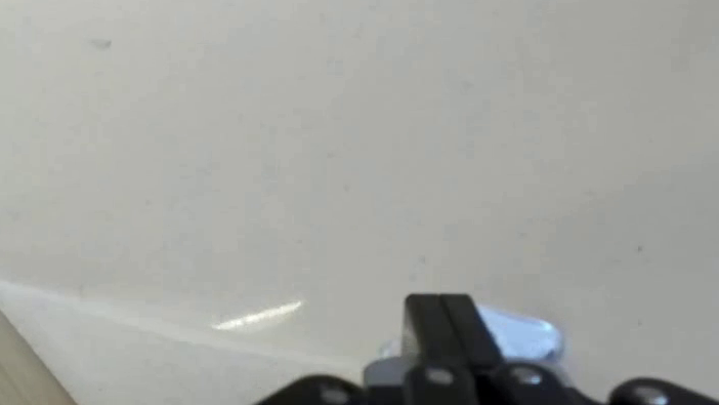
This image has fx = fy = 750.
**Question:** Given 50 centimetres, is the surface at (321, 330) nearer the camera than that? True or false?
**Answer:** true

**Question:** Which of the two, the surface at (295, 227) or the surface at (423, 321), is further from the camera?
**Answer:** the surface at (295, 227)

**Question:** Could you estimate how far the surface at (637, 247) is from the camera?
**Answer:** ~21.9 centimetres

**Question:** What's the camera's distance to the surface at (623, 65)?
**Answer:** ~21.9 centimetres

